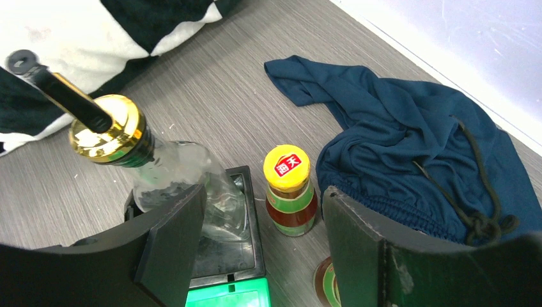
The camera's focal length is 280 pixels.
[request] Camera distance of the spot at pixel (161, 256)? Give it in cm. Tell me briefly.
[reply] Approximately 9.1cm.
[request] How far is the spot at pixel (536, 188) away from the spot at pixel (424, 242)? Give it in cm. Tell me briefly.
[reply] About 40.0cm.
[request] Give an estimate of the distance between the spot at pixel (161, 256) and the spot at pixel (316, 127). Give it in cm. Tell me briefly.
[reply] Looks like 34.8cm.
[request] Which is farther out, the spot at pixel (83, 146) or the spot at pixel (77, 183)? Tell me briefly.
[reply] The spot at pixel (77, 183) is more distant.
[request] At what distance from the camera does the spot at pixel (424, 242) appear? Give it in cm. Tell me briefly.
[reply] Maybe 7.2cm.
[request] Give me the depth of the spot at pixel (536, 188). Give it in cm. Tell me briefly.
[reply] Roughly 34.2cm.
[request] How far do you reckon the spot at pixel (272, 78) is from the spot at pixel (77, 183)? Give it in cm. Tell me briefly.
[reply] Looks like 34.8cm.
[request] Give me the depth of the spot at pixel (272, 78). Give it in cm. Tell me briefly.
[reply] The depth is 45.3cm.
